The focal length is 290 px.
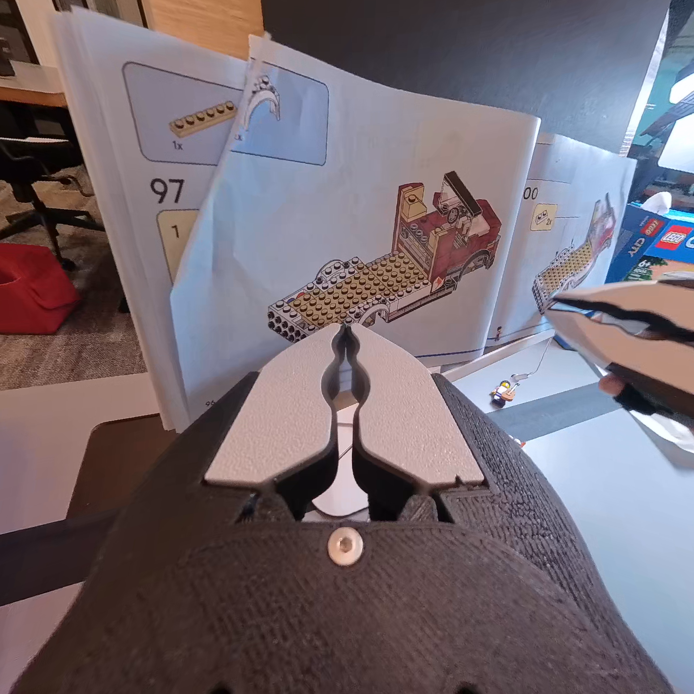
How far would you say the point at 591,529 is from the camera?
0.950ft

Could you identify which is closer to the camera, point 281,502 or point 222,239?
point 281,502

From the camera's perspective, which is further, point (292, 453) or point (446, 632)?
point (292, 453)

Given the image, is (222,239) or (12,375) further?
(12,375)

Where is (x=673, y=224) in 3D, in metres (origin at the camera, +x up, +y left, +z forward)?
(0.158, -0.422, 0.377)

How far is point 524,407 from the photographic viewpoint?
0.396 metres

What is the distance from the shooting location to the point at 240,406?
0.083m

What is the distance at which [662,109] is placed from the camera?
0.391 m

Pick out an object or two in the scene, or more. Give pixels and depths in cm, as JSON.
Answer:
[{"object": "red bag", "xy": [30, 289], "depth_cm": 118.1}, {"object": "blue Lego box", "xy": [661, 240], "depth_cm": 39.0}, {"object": "Lego instruction booklet", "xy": [338, 210], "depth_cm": 11.7}, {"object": "office chair", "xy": [37, 169], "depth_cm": 141.6}, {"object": "minifigure", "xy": [505, 392], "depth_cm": 38.9}]

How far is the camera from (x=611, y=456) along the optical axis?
1.177 feet

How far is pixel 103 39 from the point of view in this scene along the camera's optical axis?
74 millimetres

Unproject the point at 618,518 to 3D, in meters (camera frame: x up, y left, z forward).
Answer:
(-0.178, -0.282, 0.302)

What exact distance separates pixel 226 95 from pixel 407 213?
0.079m

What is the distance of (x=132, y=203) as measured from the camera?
8.8 cm

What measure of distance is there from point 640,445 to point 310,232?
1.661ft

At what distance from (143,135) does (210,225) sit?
2.8cm

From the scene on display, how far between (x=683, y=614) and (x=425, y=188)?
409mm

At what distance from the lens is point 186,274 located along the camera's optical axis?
0.100 meters
